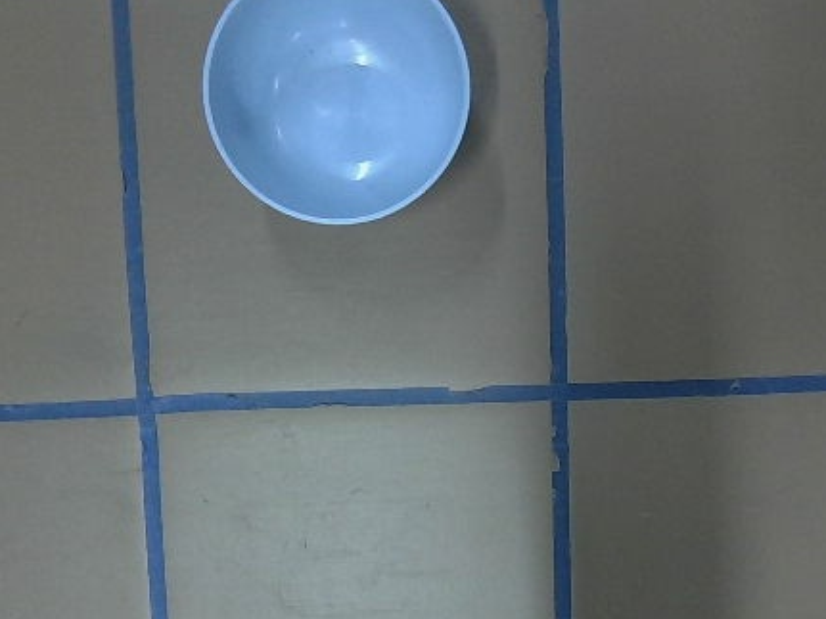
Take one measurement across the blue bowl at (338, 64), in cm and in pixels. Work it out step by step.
Physical size: about 13.5 cm
Edges: (204, 87), (468, 87)
Size in pixels = 468 - 204 = 264 px
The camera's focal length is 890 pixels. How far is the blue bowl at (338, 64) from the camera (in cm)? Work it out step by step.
Distance from the camera = focal length * physical size / size in pixels = 890 * 13.5 / 264 = 45.5 cm
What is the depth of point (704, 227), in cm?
51.2
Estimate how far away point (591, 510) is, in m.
0.53
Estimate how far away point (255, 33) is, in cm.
46.6
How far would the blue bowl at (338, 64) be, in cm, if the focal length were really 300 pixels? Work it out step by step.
Distance from the camera = focal length * physical size / size in pixels = 300 * 13.5 / 264 = 15.3 cm
